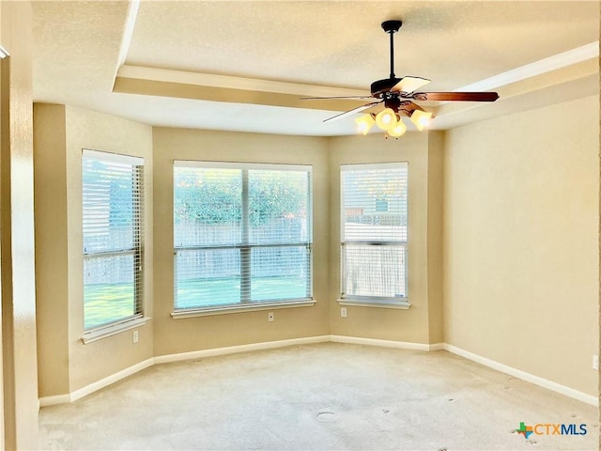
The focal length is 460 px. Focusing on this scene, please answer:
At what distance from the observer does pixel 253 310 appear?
5.39 meters

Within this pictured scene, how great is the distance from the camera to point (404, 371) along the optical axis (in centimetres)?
462

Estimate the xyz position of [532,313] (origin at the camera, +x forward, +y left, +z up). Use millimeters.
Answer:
(4309, -2189, -827)

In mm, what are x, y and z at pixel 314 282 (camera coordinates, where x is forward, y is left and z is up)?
(5719, -170, -710)

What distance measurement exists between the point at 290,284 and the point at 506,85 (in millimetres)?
3206

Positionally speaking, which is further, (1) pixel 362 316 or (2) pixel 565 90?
(1) pixel 362 316

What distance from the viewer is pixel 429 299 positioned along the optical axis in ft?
17.5

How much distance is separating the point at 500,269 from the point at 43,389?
438 centimetres

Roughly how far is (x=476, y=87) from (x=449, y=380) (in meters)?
2.72

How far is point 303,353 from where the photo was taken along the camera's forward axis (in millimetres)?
5230

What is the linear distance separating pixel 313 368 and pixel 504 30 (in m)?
3.48

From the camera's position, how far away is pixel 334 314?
5.76 metres

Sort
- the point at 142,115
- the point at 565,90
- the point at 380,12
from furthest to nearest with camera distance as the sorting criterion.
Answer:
the point at 142,115 → the point at 565,90 → the point at 380,12

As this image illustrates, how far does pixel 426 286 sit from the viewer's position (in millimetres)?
5340

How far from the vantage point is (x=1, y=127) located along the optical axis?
0.80 m

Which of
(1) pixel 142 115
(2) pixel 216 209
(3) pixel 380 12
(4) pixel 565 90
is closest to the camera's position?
(3) pixel 380 12

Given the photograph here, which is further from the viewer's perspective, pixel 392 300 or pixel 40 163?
pixel 392 300

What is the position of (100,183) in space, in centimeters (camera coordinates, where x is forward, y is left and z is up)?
(430, 189, 39)

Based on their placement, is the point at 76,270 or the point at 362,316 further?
the point at 362,316

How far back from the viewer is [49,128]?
12.6ft

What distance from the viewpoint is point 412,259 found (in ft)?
17.7

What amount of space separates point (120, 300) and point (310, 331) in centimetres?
229

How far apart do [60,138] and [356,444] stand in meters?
3.38
